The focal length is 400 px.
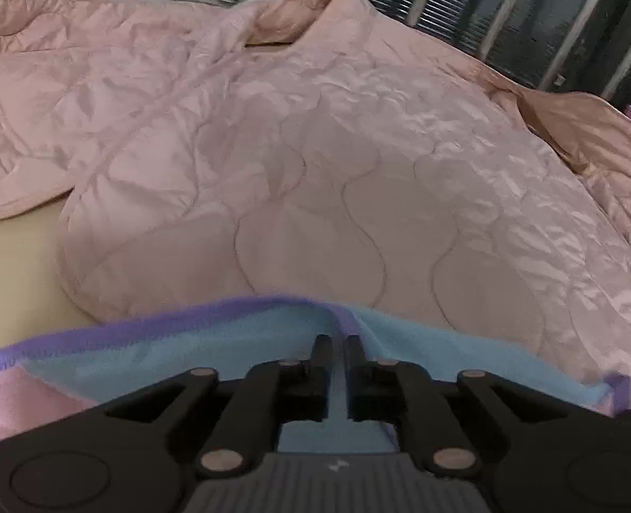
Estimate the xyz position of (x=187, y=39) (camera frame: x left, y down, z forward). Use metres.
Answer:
(0.138, -0.225, 0.358)

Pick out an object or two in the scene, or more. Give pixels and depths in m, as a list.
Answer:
- quilted jacket (341, 161): 0.287 m

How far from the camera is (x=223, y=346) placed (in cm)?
16.0

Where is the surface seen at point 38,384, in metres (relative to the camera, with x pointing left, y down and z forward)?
(0.115, 0.053, 0.129)

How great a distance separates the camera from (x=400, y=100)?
0.41 meters

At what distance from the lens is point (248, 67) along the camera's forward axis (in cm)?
35.4

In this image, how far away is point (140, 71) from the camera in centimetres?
29.5

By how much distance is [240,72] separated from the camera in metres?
0.33

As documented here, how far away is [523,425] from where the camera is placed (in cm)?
6.4

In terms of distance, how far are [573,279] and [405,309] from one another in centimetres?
18.5

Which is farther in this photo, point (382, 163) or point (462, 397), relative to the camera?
point (382, 163)

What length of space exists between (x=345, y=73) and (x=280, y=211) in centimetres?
27.4

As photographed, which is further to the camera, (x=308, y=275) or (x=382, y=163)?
(x=382, y=163)

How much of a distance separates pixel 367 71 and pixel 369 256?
31.6cm

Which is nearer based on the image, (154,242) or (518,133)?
(154,242)

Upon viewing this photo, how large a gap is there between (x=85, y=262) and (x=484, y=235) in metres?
0.26

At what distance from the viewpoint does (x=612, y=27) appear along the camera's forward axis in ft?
1.67

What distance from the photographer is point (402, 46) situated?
0.52 metres
